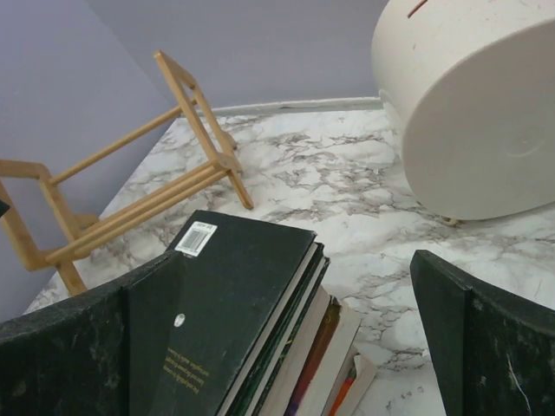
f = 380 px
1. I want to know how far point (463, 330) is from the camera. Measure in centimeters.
9.5 cm
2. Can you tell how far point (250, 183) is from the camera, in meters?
0.692 m
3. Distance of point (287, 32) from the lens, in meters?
0.667 m
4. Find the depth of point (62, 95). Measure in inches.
32.1 in
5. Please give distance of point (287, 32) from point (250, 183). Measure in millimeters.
276 mm
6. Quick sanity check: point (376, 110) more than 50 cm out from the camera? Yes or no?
yes
